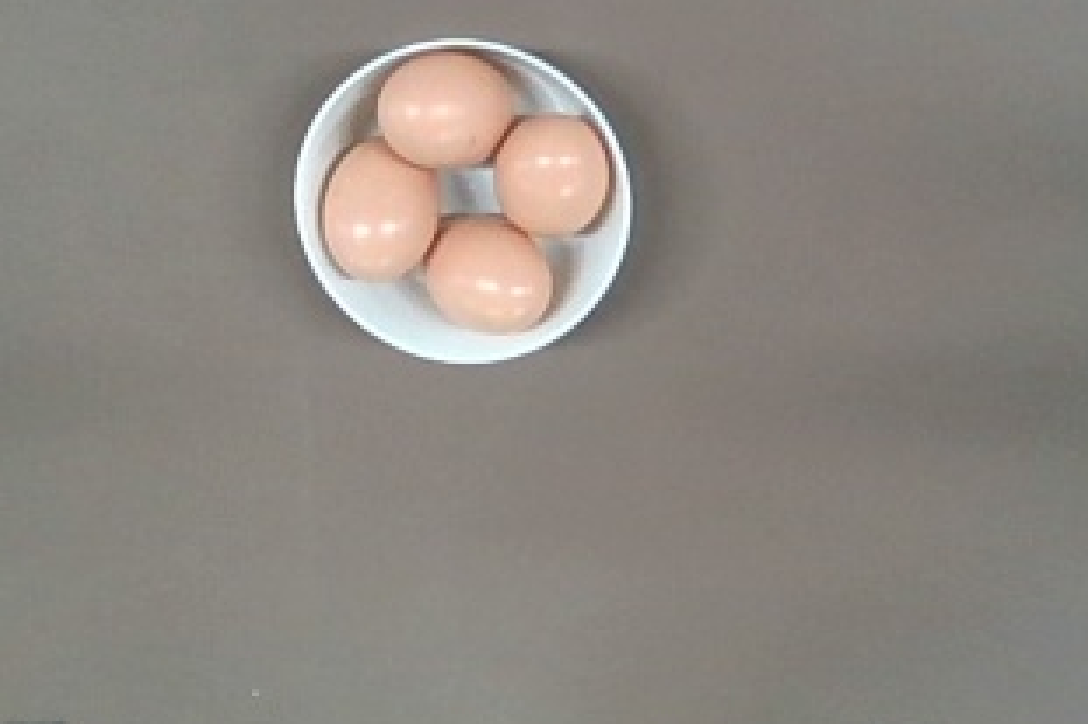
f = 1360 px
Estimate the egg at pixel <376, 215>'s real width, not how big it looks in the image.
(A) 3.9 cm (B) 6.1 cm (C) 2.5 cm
A
